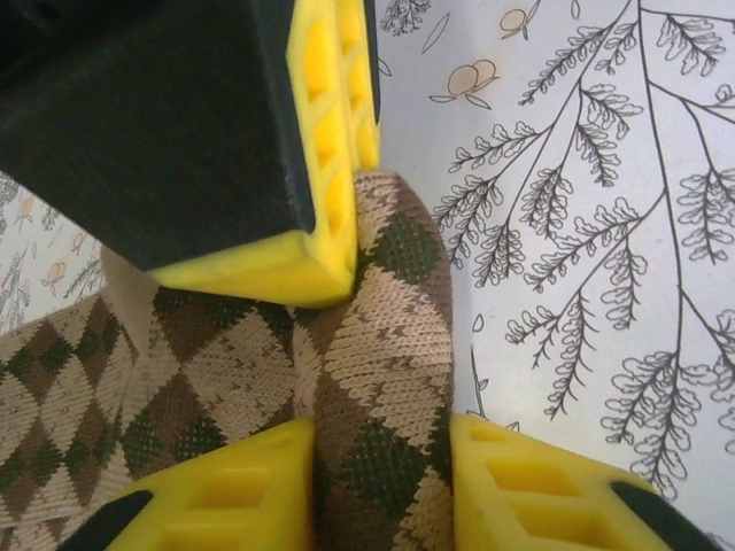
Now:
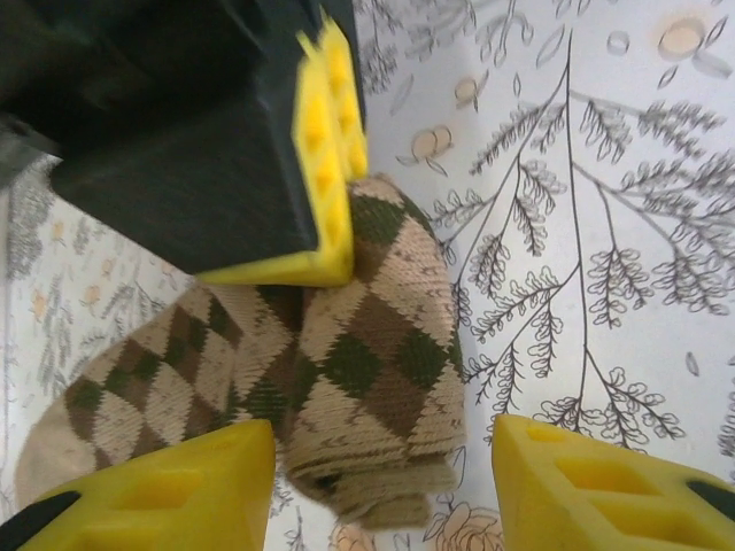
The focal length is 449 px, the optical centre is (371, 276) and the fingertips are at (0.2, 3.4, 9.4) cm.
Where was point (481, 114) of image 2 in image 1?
[533, 42]
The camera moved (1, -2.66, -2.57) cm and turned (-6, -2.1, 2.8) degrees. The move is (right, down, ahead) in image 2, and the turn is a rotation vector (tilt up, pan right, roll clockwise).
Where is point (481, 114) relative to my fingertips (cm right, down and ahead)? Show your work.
Match in image 1: (533, 42)
Lens distortion: small
Without the rotation = (533, 42) rotated by (6, 2.1, -2.8) degrees = (549, -34)
Shift in y = -34 - 114 = -148 px
Pixels from centre = -34 - 276 = -310 px
Depth = (focal length * move down - pixels from centre * move ahead) / shift = (449 * (-2.66) - (-310) * (-2.57)) / (-148) = (-1194.34 - 796.7) / (-148) = -1991.04 / (-148) = 13.5 cm
Right of the camera = (x - centre x) * depth / focal length = (481 - 371) * 13.5 / 449 = 3.3 cm
Down from the camera = (y - centre y) * depth / focal length = (114 - 276) * 13.5 / 449 = -4.9 cm
From the fingertips = (right, down, depth) - fingertips = (3.3, -4.9, 13.5) - (0.2, 3.4, 9.4) = (3.1, -8.3, 4.1) cm
Between the fingers? no
